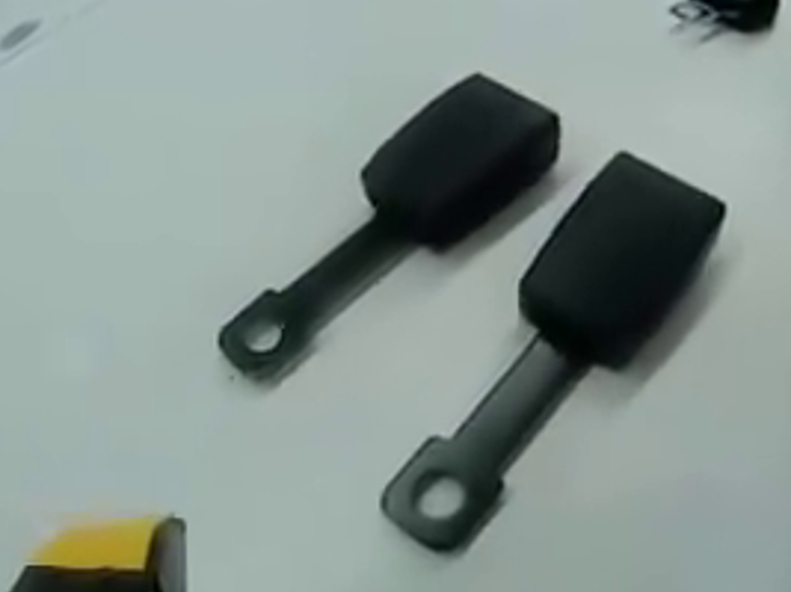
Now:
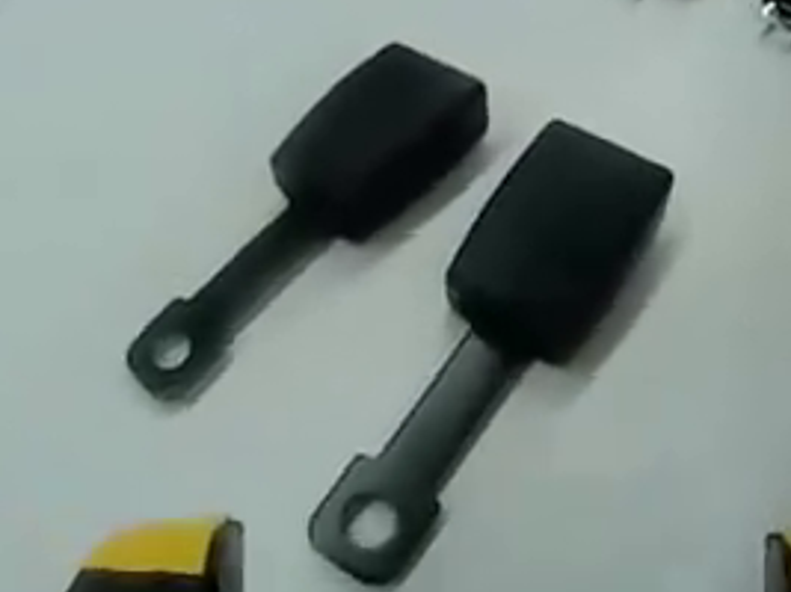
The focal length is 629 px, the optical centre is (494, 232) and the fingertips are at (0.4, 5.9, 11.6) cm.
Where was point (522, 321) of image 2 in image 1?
[586, 335]
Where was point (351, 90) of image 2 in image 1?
[436, 114]
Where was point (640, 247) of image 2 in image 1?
[694, 269]
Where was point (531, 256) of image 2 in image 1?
[596, 276]
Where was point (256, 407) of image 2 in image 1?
[340, 392]
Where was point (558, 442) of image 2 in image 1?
[616, 439]
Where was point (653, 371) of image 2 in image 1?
[705, 381]
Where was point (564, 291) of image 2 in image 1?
[621, 308]
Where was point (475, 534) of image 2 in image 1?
[533, 512]
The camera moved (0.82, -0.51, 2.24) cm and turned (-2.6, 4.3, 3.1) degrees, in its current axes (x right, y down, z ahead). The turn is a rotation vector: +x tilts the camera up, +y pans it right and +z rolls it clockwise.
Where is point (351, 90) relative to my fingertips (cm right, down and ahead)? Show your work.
Match in image 1: (436, 114)
Lens distortion: too large to triangulate
Depth by eye ~ 21.8 cm
Right of the camera ~ -5.1 cm
Down from the camera ~ -5.1 cm
From the fingertips = (right, down, depth) - fingertips = (-5.1, -5.1, 21.8) - (0.4, 5.9, 11.6) = (-5.5, -11.0, 10.2) cm
Between the fingers? no
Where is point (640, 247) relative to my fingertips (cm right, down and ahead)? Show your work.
Match in image 1: (694, 269)
Lens distortion: small
With the camera's turn undone = (694, 269) rotated by (2.6, -4.3, -3.1) degrees = (644, 231)
Shift in y = 231 - 247 = -16 px
Pixels from centre = 231 - 232 = -1 px
Depth = (focal length * move down - pixels from centre * move ahead) / shift = (629 * (-0.51) - (-1) * 2.24) / (-16) = (-320.79 - (-2.24)) / (-16) = -318.55 / (-16) = 19.9 cm
Right of the camera = (x - centre x) * depth / focal length = (640 - 494) * 19.9 / 629 = 4.6 cm
Down from the camera = (y - centre y) * depth / focal length = (247 - 232) * 19.9 / 629 = 0.5 cm
From the fingertips = (right, down, depth) - fingertips = (4.6, 0.5, 19.9) - (0.4, 5.9, 11.6) = (4.2, -5.4, 8.3) cm
Between the fingers? no
